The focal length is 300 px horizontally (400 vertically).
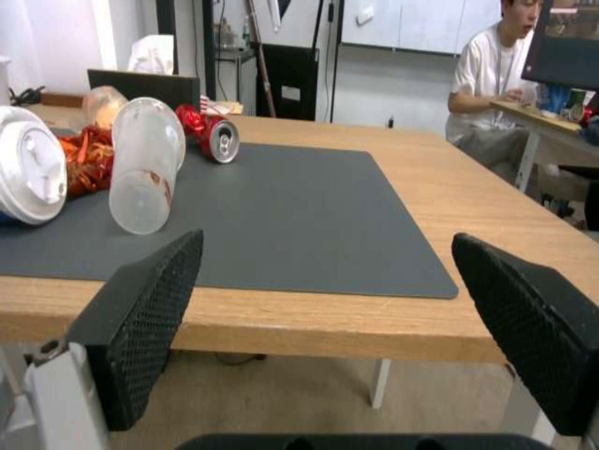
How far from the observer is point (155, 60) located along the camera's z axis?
2.302ft

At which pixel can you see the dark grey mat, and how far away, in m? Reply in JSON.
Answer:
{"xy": [299, 212], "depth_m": 0.361}

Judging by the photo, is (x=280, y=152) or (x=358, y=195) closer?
(x=358, y=195)

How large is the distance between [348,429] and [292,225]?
2.780 feet

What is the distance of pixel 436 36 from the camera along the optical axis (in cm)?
239.6

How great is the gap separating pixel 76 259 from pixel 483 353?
0.339 meters

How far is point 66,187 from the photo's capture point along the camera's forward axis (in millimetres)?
327

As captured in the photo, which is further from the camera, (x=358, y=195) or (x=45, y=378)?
(x=358, y=195)

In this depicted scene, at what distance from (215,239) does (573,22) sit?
130.4 centimetres

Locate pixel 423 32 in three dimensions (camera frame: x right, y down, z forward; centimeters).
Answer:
(97.9, -114.8, 238.0)

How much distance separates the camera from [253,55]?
8.035 feet

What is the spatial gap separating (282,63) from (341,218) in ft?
8.199

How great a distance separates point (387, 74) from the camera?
279.8 cm

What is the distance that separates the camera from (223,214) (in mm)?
349

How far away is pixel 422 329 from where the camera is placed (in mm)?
218

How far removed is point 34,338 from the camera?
220mm

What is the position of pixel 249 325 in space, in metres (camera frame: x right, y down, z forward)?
(-0.035, 0.054, 0.216)

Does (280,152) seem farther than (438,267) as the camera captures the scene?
Yes
